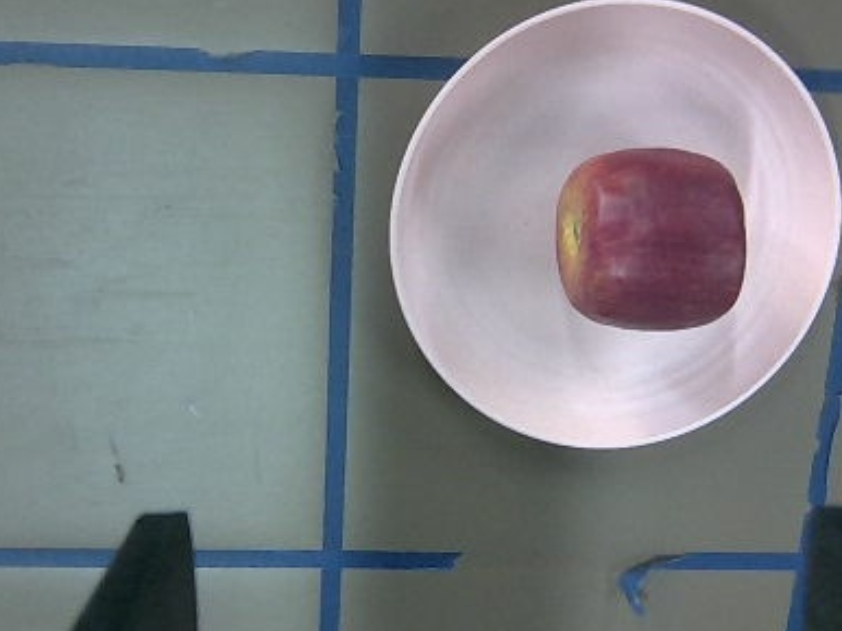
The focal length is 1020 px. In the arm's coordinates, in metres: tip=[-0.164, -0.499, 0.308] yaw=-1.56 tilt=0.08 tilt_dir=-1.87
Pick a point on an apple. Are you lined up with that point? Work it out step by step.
Apple: pixel (651, 217)
Going straight down, the gripper lands at: (415, 227)
Gap right in the image ~ 0.087 m
Gap up in the image ~ 0.011 m
Image right, in the arm's axes = (cos(yaw), sin(yaw)) = (cos(-1.56), sin(-1.56)) = (0.011, -1.000)
Image up, in the arm's axes = (-sin(yaw), cos(yaw)) = (1.000, 0.011)
Move = gap right * image right + gap up * image up = 0.087 * (0.011, -1.000) + 0.011 * (1.000, 0.011) = (0.012, -0.087) m
New position = tip + move = (-0.164, -0.499) + (0.012, -0.087) = (-0.152, -0.586) m
Length of the move = sqrt(0.012**2 + (-0.087)**2) = 0.088 m
Lined up (within 0.02 m)? 0.088 >= 0.02, so no
